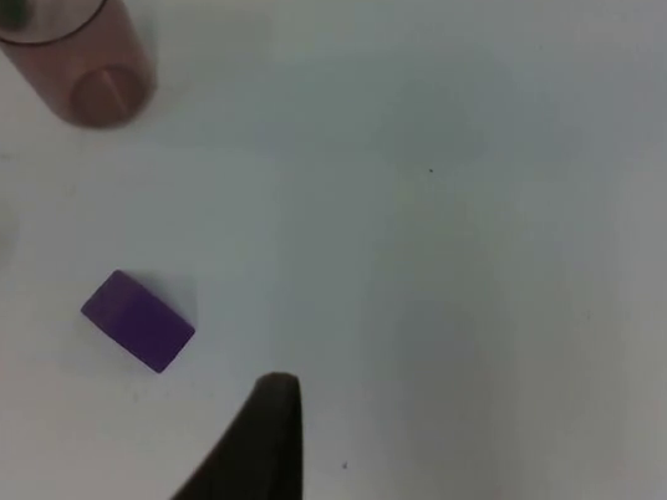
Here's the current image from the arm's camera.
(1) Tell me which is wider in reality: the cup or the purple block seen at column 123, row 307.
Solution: the cup
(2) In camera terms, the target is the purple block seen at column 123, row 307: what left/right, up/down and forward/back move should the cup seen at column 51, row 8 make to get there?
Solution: right: 2 inches, then down: 6 inches, then back: 2 inches
